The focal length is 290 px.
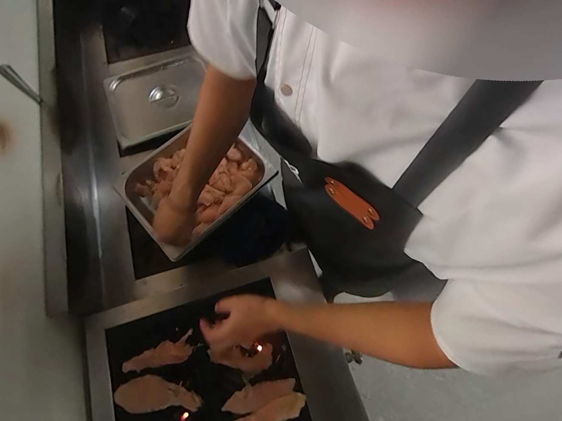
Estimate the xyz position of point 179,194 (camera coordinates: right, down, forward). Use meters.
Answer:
(-0.182, -0.029, 0.527)

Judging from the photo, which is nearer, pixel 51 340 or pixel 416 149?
pixel 416 149

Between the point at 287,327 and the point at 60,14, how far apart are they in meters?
1.051

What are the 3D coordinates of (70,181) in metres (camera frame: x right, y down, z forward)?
(-0.517, -0.070, 0.719)

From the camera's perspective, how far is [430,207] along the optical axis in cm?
22.7

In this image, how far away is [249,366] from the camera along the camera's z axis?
0.597m

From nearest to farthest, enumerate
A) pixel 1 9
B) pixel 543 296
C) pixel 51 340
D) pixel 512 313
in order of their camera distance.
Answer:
pixel 543 296 < pixel 512 313 < pixel 51 340 < pixel 1 9

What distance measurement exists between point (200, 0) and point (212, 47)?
2.13 inches

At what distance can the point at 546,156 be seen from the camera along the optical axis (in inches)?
5.89

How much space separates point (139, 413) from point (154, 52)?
99.1cm

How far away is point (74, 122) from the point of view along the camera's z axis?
80.2 centimetres

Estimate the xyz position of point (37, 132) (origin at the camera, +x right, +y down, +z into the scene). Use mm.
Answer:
(-569, -182, 686)

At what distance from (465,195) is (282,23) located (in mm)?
185

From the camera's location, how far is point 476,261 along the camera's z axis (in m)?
0.221

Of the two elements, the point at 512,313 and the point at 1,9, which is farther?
the point at 1,9

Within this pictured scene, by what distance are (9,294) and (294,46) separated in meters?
0.633

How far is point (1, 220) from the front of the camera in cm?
56.9

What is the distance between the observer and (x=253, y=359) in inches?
23.68

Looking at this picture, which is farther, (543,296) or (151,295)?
(151,295)

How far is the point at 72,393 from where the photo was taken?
21.99 inches

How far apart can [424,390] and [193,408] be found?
4.069 ft

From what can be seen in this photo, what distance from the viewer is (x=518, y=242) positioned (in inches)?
7.00

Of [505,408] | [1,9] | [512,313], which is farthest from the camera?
[505,408]
